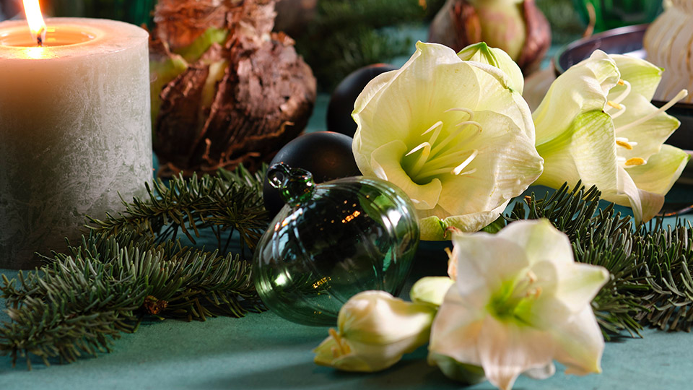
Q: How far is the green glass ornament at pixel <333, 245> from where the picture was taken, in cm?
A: 63.2
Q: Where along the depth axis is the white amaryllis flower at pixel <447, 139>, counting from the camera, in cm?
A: 68.6
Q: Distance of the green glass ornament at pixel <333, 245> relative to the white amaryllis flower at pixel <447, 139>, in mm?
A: 85
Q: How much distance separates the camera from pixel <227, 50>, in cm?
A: 81.1
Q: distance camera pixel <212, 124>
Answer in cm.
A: 80.9
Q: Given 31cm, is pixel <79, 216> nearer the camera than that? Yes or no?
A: no
